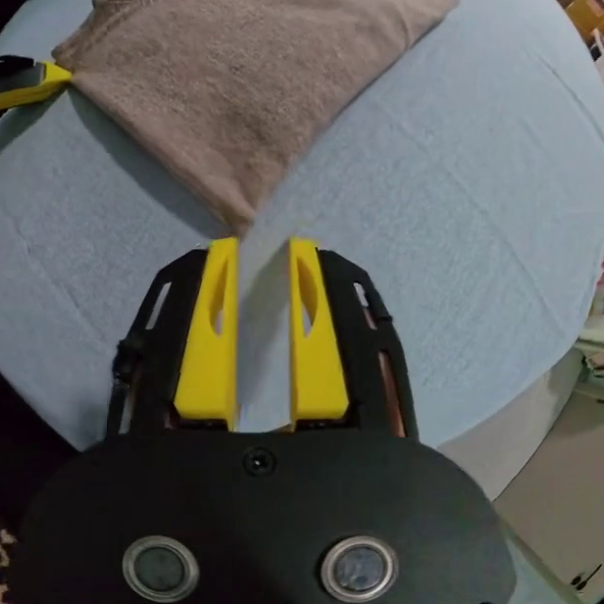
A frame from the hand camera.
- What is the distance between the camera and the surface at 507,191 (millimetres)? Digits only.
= 177
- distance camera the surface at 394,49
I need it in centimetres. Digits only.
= 14.9
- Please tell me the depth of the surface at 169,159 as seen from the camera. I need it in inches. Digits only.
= 5.5
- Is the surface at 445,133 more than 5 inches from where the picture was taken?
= Yes.
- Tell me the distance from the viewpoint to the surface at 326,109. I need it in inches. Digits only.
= 6.0
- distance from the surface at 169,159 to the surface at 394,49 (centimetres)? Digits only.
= 19.6
